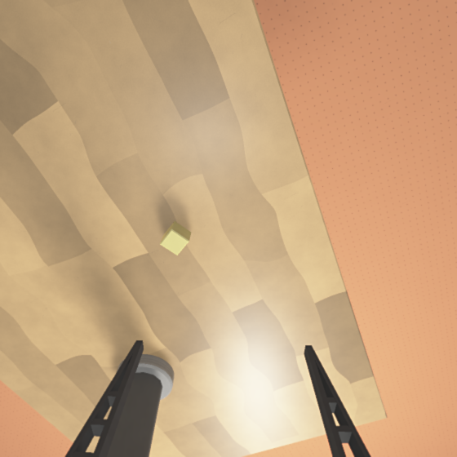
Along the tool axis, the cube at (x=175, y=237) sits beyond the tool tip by 0.197m.
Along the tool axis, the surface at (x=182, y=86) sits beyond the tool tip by 0.219m.
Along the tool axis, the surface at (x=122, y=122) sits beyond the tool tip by 0.218m.
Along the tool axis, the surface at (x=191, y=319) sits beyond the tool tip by 0.226m.
